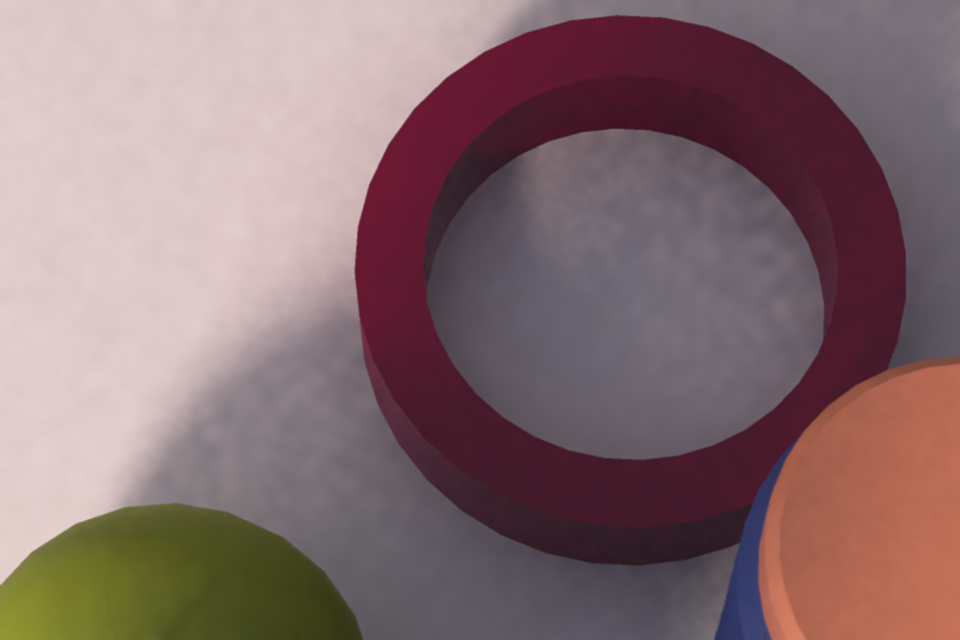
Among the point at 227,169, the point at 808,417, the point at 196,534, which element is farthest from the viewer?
the point at 227,169

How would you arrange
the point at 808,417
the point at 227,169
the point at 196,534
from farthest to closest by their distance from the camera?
the point at 227,169 → the point at 808,417 → the point at 196,534

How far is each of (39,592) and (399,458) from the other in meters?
0.093

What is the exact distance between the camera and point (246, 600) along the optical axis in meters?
0.493

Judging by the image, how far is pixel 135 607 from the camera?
0.489 metres

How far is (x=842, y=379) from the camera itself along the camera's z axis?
54.7 centimetres

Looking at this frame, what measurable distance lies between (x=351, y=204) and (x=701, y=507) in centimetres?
9.7

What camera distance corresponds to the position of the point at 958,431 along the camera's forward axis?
447mm

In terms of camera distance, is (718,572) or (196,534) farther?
(718,572)

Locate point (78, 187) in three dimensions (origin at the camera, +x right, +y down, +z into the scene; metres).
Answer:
(-0.078, -0.026, 0.587)

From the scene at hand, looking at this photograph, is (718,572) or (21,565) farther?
(718,572)

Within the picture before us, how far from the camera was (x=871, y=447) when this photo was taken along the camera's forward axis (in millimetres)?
446

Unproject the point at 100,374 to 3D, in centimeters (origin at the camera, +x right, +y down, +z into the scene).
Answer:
(-7.2, 1.0, 57.3)

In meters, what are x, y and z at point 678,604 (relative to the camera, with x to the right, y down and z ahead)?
(0.036, 0.052, 0.557)

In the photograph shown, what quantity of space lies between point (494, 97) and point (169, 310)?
0.244 feet

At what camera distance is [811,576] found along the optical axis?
43.9 centimetres

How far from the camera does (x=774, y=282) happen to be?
57.9 cm

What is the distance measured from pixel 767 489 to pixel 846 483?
22 millimetres

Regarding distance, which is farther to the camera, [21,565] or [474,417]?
[474,417]

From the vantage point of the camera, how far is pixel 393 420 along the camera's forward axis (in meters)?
0.559

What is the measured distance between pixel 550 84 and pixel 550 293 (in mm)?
41

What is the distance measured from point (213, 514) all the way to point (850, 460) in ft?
0.393

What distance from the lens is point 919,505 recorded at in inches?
17.43
